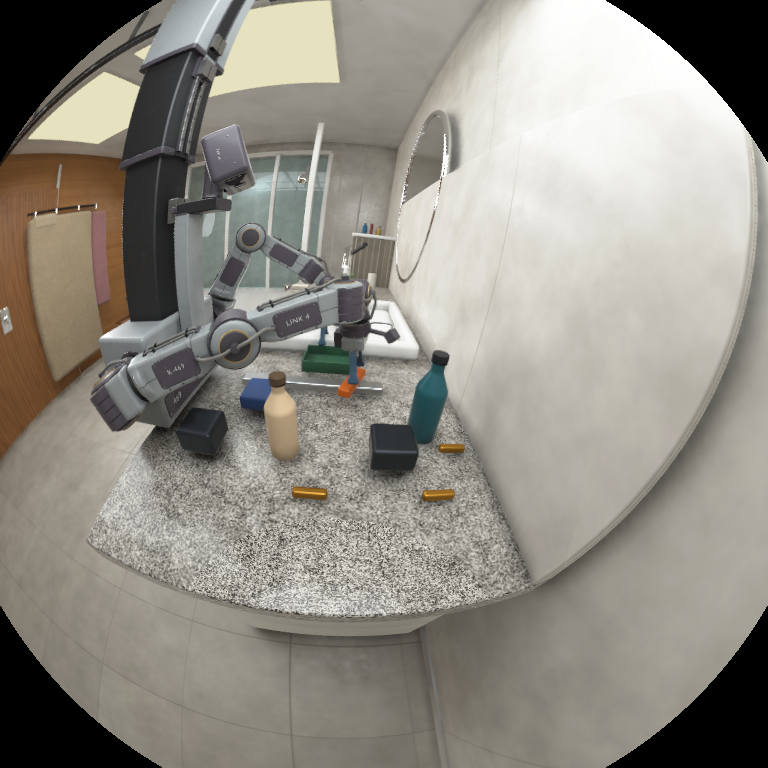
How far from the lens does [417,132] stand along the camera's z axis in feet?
5.001

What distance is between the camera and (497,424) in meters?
0.479

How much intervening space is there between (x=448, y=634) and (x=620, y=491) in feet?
2.635

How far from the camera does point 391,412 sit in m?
0.644

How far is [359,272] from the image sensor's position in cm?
216.5

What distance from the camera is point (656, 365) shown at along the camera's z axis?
167mm

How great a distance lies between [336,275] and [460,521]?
3.686 meters

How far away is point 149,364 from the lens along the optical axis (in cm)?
30.1

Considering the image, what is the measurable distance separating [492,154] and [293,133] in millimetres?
3334

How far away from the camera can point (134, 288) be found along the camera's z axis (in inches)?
14.14

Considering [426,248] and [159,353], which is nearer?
[159,353]

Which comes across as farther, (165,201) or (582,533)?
(165,201)

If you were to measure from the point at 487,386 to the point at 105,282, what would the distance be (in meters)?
4.118

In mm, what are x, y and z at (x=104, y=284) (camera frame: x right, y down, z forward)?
(-3476, -1237, 1829)

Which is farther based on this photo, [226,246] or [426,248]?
[226,246]

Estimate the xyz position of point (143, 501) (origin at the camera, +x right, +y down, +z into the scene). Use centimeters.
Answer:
(-41.7, 20.4, 29.7)

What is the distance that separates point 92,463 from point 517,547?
2420mm

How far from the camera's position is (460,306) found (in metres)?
0.687

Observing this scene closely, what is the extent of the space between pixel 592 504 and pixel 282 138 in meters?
4.216

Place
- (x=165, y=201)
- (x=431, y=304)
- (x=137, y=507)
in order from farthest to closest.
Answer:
(x=431, y=304) → (x=165, y=201) → (x=137, y=507)

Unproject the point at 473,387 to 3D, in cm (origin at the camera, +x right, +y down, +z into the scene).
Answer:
(20.7, 0.8, 59.3)

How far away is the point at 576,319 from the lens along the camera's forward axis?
287 millimetres

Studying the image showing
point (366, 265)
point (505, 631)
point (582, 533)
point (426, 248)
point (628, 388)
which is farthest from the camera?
point (366, 265)
